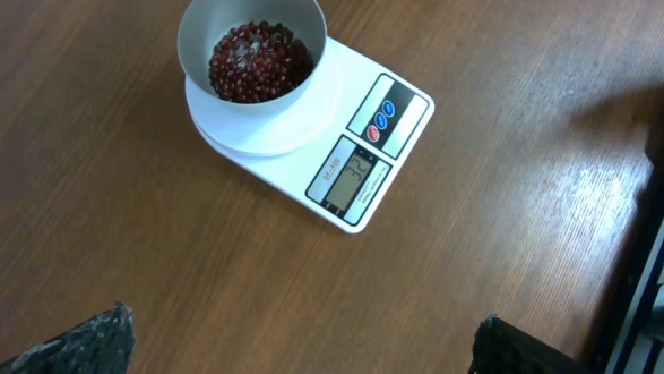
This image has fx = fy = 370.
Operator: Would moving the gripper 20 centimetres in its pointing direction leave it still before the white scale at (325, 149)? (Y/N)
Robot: Y.
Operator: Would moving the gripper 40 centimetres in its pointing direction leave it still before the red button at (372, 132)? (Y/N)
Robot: N.
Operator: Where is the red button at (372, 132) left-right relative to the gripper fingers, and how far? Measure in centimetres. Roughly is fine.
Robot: 6 to the right
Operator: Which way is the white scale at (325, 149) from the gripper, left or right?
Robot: right
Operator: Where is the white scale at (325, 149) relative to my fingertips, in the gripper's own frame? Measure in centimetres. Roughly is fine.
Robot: 1 to the right, 3 down, 26 forward
